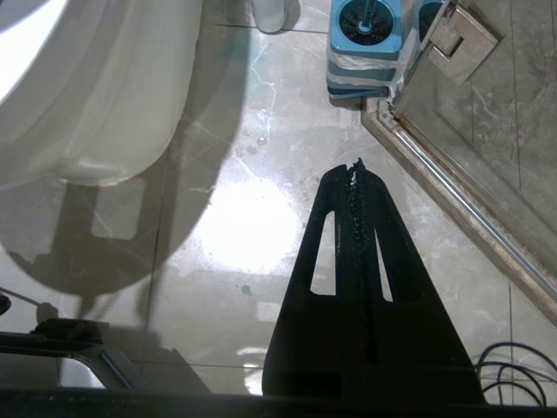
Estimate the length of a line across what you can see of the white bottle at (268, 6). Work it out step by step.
Real size: about 5.3 cm
Edges: (252, 6), (283, 6)
Size in the image = 283 - 252 = 31 px
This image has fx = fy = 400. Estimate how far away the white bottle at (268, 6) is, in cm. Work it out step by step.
Depth = focal length * real size / size in the image = 400 * 5.3 / 31 = 68.4 cm
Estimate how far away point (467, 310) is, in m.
0.639
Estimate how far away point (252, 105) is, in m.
0.701
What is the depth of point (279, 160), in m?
0.683
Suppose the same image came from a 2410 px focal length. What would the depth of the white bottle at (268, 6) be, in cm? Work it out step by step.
Depth = focal length * real size / size in the image = 2410 * 5.3 / 31 = 412.0 cm
